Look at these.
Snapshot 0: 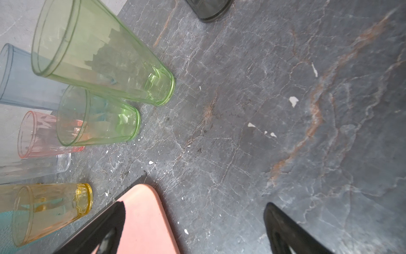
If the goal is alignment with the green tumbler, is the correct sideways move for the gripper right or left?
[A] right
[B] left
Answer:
B
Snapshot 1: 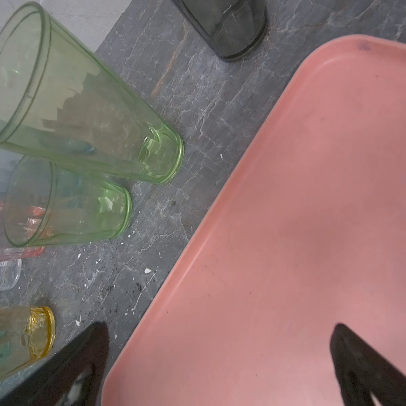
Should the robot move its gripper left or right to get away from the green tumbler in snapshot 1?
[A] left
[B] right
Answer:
B
